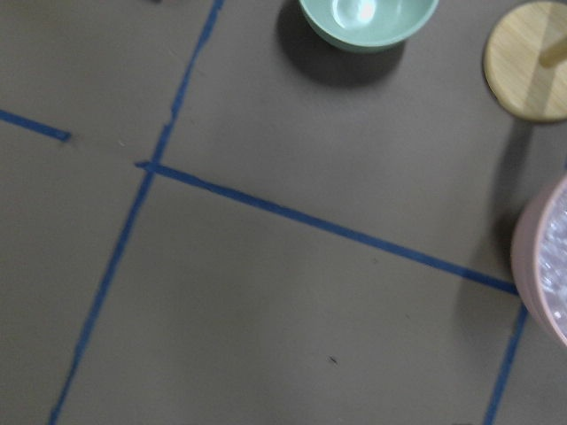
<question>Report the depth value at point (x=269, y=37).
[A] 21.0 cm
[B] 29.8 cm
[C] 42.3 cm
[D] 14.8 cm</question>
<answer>C</answer>
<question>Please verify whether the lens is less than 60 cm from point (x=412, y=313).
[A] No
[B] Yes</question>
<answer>B</answer>
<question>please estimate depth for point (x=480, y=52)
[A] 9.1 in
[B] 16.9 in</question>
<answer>B</answer>
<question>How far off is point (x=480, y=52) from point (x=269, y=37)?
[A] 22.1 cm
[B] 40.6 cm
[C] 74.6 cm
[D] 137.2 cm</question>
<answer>A</answer>
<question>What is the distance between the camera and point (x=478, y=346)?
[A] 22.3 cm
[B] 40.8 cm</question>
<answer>B</answer>
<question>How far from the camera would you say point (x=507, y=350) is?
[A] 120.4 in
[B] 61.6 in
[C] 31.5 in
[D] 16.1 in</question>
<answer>D</answer>
